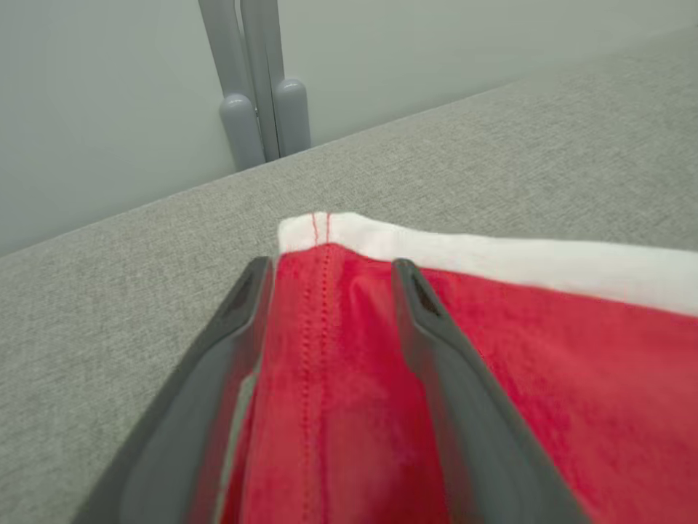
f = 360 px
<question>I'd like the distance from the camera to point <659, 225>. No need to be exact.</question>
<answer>15 cm</answer>
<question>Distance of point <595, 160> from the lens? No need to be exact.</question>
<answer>18 cm</answer>
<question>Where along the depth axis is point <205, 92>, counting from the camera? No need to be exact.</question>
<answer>36 cm</answer>
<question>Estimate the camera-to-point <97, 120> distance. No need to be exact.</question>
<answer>33 cm</answer>
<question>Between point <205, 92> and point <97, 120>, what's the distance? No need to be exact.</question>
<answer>11 cm</answer>
